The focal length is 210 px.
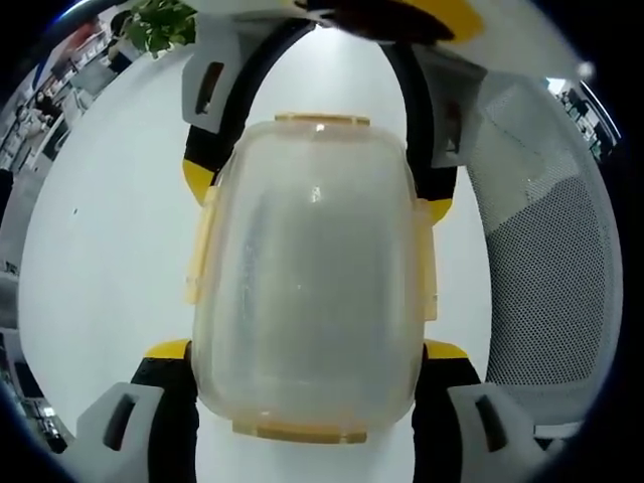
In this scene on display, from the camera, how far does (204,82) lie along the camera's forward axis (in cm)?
6.6

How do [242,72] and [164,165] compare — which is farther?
[164,165]

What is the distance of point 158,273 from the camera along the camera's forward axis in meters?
0.161

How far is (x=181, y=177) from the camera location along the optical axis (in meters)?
0.193

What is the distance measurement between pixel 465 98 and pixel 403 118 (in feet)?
0.677

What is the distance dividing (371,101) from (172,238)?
29.0cm

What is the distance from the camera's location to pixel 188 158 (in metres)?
0.101

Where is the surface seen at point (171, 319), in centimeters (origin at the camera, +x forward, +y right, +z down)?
(14.8, -12.7, 6.6)

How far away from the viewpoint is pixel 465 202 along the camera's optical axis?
18.3 cm

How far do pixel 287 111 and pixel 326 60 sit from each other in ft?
0.607

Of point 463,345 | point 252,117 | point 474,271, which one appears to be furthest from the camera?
point 252,117

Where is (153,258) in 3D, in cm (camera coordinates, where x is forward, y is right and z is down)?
(16.5, -15.9, 1.4)

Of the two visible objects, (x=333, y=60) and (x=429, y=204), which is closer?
(x=429, y=204)

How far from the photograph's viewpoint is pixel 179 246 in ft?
0.554

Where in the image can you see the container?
(307, 282)

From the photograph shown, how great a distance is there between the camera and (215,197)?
114mm

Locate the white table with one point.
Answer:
[101,262]

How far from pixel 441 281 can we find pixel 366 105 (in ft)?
0.748

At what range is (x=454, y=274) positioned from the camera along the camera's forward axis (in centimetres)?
16.0
